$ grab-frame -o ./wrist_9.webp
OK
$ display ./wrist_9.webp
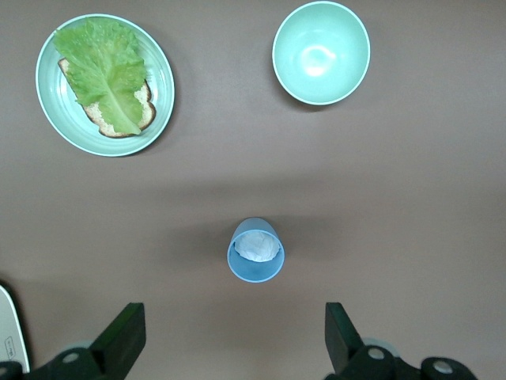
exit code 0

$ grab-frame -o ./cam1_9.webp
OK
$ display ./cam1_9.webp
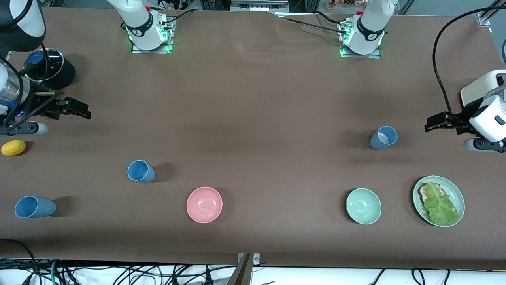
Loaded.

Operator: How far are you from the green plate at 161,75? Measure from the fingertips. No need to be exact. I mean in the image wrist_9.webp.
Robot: ~40 cm.
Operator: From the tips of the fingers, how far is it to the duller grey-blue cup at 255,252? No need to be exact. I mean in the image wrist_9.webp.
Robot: ~32 cm.
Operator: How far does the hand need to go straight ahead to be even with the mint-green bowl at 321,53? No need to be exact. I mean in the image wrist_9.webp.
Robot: ~32 cm.
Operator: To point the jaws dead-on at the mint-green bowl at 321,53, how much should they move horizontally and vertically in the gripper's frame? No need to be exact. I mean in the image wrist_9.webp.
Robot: Right by 11 cm; up by 25 cm.
